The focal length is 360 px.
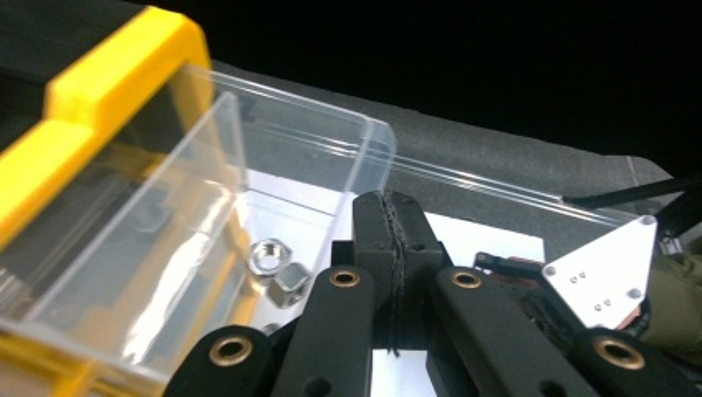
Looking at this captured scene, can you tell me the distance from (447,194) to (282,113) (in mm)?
1311

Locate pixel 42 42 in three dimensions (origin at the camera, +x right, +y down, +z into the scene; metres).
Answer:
(-0.112, -0.057, 0.130)

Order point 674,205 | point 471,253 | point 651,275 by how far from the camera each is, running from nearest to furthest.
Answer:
1. point 651,275
2. point 471,253
3. point 674,205

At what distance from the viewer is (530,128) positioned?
1.423 meters

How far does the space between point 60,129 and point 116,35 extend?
1.78 inches

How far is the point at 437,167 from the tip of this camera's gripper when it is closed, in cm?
142.7

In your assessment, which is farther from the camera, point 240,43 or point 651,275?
point 240,43

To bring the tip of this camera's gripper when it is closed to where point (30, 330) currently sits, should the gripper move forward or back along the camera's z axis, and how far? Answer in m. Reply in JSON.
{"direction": "back", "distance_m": 0.019}

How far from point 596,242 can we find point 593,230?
1350mm

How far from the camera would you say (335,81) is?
4.850 ft

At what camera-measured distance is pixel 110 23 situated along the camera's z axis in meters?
0.141

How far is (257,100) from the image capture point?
16.6cm

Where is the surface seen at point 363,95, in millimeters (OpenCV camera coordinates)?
(52, -433, 1500)

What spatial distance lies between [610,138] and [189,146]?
1.638m

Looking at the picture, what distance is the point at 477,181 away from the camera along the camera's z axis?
1477mm

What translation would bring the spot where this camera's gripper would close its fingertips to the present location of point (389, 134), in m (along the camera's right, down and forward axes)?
(0.008, -0.036, 0.045)

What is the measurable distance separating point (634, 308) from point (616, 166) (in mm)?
1739

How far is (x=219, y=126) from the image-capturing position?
164 mm

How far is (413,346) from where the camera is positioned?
84mm

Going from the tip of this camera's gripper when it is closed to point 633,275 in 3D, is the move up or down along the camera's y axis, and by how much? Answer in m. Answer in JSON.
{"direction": "down", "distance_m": 0.045}

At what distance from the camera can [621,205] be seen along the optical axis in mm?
1454

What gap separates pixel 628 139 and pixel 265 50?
1.433 metres

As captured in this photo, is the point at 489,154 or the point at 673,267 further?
the point at 489,154

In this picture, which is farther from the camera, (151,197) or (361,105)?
(361,105)

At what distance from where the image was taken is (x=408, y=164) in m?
1.484

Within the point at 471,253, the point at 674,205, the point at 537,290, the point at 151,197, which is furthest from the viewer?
the point at 674,205

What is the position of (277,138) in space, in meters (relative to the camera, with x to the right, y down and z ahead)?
(-0.037, -0.030, 0.181)
